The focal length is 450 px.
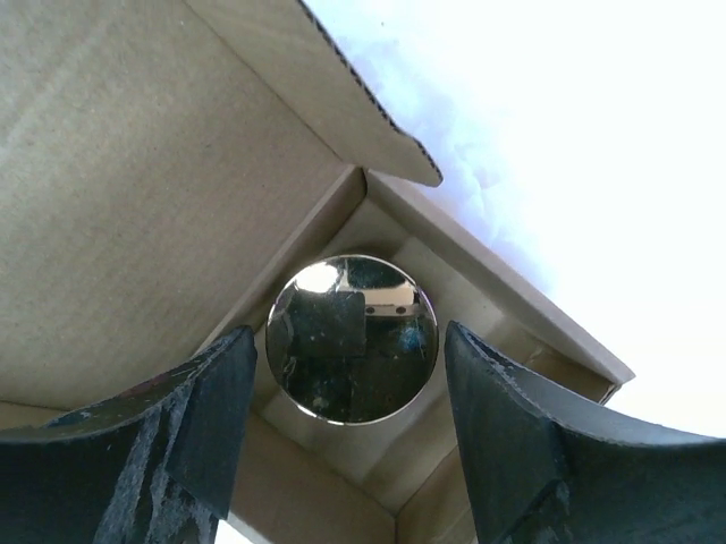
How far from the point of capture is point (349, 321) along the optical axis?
16.2cm

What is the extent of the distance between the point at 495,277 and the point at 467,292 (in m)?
0.050

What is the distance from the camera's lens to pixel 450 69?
0.610ft

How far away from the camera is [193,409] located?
0.088 metres

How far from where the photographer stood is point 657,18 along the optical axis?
186mm

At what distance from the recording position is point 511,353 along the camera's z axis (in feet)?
0.628

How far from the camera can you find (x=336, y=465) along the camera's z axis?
19.4 cm

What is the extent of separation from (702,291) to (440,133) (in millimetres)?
134

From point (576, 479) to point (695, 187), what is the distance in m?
0.185

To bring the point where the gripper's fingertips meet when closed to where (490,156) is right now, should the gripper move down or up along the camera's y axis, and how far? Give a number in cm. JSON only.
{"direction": "up", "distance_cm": 7.1}

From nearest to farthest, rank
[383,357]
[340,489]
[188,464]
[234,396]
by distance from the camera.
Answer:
[188,464] < [234,396] < [383,357] < [340,489]

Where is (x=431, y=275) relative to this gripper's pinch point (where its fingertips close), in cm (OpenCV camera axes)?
(3.3, -2.0, 4.1)

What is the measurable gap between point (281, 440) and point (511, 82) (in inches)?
7.05

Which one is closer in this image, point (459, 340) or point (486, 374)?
point (486, 374)

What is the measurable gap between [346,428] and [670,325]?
0.149 metres

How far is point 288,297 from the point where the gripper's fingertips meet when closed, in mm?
29

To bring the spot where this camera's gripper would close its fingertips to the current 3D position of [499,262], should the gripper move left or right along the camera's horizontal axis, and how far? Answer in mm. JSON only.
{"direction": "right", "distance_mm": 46}

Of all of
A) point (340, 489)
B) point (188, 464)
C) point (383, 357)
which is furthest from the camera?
point (340, 489)

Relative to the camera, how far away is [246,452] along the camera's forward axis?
0.530 ft

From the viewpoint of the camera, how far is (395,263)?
0.621 feet

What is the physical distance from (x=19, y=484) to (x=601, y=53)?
0.228 metres

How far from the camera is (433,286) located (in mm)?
190

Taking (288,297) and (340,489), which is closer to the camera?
(288,297)

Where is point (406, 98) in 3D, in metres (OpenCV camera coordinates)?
(0.018, -0.075, 0.186)

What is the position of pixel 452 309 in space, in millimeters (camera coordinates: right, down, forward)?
(38, 15, 191)

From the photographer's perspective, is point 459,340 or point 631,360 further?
point 631,360

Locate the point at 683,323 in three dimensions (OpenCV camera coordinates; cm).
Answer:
(14.0, 2.1, 19.2)
